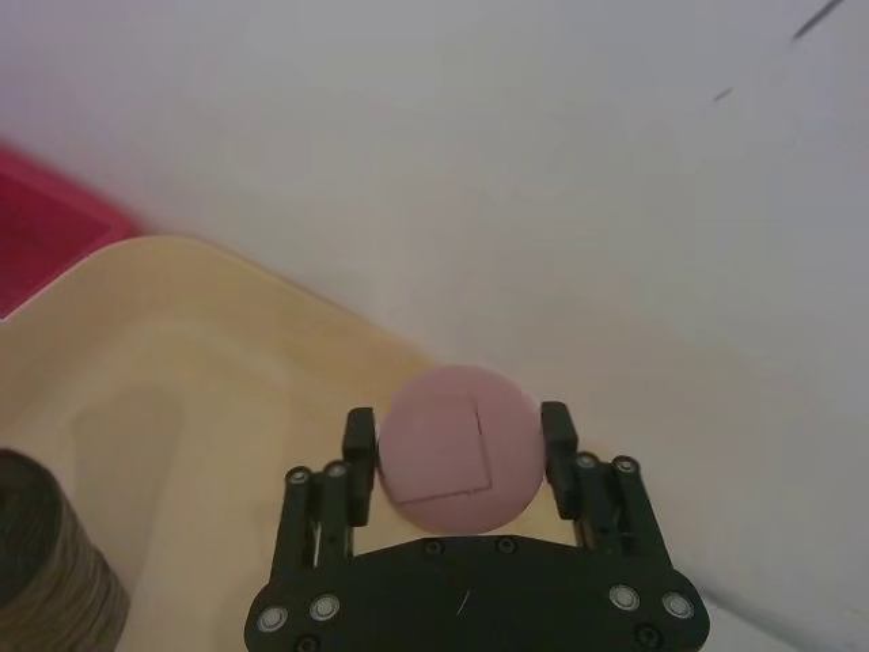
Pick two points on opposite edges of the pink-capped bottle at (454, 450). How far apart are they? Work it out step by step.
Actual span ≈ 4.7 cm
Opposite edges: (379, 450), (543, 450)
Span in the image = 543 - 379 = 164 px
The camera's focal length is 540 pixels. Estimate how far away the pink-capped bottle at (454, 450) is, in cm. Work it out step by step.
Distance from the camera = focal length * actual span / span in the image = 540 * 4.7 / 164 = 15.5 cm
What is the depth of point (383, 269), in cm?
30.1
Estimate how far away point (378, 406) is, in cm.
35.5
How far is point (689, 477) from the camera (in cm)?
30.9
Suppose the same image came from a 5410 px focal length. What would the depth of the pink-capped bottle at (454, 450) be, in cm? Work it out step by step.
Distance from the camera = focal length * actual span / span in the image = 5410 * 4.7 / 164 = 155.0 cm
